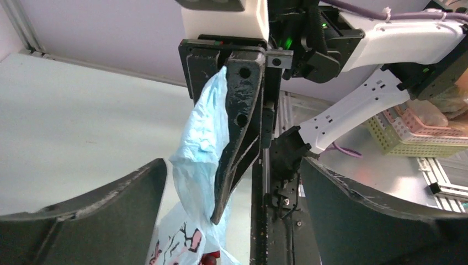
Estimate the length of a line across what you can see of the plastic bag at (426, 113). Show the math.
True size ≈ 4.9 cm
Edges: (420, 120), (434, 106)
Size in the image = √((434 - 420)² + (120 - 106)²) = 20 px
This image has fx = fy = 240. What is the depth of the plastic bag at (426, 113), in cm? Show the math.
Depth = focal length · true size / size in the image = 240 · 4.9 / 20 = 58.8 cm
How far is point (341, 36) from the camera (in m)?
0.25
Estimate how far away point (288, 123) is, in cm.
72.4
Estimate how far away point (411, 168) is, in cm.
72.7
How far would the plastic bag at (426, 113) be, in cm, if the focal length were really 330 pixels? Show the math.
Depth = focal length · true size / size in the image = 330 · 4.9 / 20 = 80.9 cm
